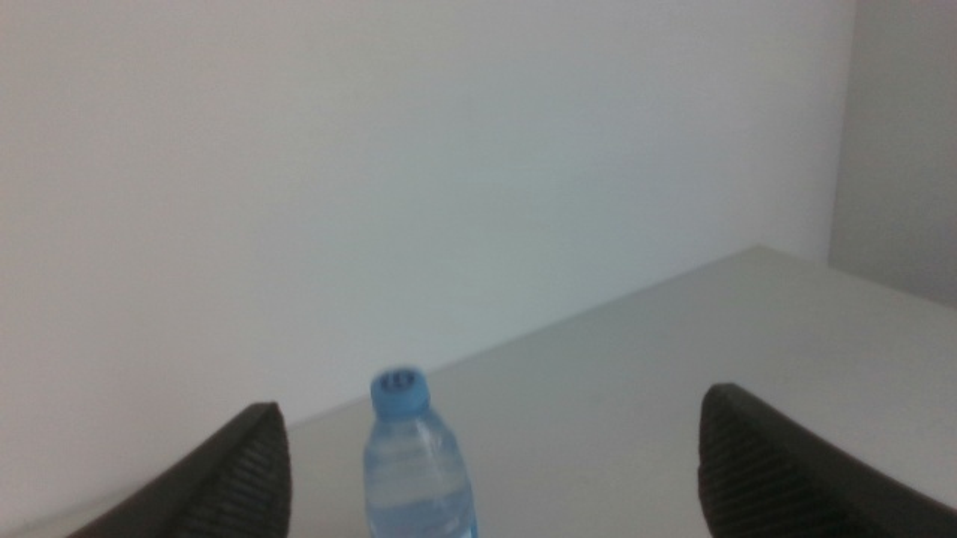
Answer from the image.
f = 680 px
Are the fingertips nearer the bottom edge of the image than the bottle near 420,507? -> no
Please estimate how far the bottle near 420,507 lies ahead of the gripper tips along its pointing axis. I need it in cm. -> about 20.7 cm
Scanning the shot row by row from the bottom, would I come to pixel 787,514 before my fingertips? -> yes
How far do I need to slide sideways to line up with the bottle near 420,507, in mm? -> 37 mm left
